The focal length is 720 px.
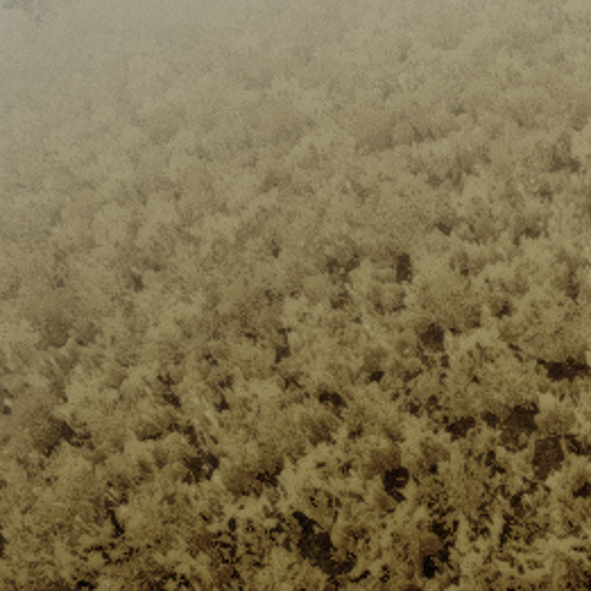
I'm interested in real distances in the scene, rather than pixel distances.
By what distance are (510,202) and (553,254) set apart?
130 centimetres

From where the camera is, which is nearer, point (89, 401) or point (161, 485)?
point (161, 485)

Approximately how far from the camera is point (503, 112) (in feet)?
27.4

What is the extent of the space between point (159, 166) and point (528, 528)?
775 cm

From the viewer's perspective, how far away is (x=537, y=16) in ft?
31.5

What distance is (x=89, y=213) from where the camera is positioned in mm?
10515

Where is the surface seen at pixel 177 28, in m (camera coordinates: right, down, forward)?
(-2.30, -5.59, 15.90)

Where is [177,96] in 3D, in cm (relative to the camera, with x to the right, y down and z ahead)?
(-183, -331, 1262)

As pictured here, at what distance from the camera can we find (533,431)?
518 centimetres

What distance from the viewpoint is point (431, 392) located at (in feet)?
18.5

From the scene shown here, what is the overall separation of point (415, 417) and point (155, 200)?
17.4 ft

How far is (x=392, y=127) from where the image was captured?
927cm

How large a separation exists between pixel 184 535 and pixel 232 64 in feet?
30.4

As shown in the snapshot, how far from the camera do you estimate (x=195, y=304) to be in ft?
24.1

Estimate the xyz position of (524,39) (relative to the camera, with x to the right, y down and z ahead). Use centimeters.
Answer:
(319, -355, 966)

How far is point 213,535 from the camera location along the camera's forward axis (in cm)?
571

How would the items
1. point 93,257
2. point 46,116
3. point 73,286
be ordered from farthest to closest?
1. point 46,116
2. point 93,257
3. point 73,286

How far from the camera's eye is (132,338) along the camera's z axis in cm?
794

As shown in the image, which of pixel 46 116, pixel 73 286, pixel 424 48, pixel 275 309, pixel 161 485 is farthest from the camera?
pixel 46 116

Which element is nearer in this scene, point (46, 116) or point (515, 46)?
point (515, 46)

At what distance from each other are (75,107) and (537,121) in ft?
30.5

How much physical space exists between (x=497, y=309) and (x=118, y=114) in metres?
8.69

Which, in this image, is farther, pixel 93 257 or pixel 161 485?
pixel 93 257
